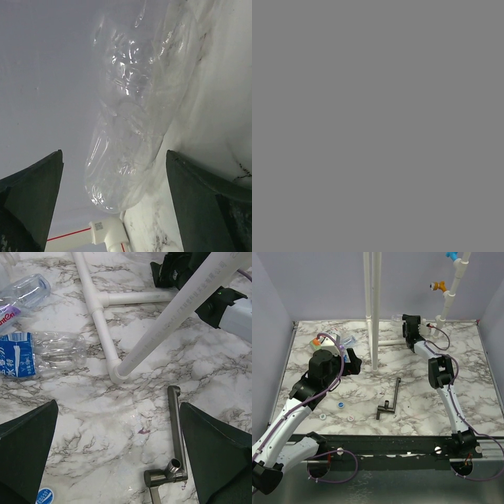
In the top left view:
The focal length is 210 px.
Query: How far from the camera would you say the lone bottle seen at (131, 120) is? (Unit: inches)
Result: 6.4 in
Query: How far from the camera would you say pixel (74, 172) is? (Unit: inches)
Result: 9.4 in
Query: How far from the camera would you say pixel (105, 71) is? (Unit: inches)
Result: 6.3 in
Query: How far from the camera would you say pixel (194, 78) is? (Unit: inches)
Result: 4.5 in
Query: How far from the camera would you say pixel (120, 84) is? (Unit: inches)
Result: 6.2 in
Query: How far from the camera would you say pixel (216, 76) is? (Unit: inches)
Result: 4.0 in
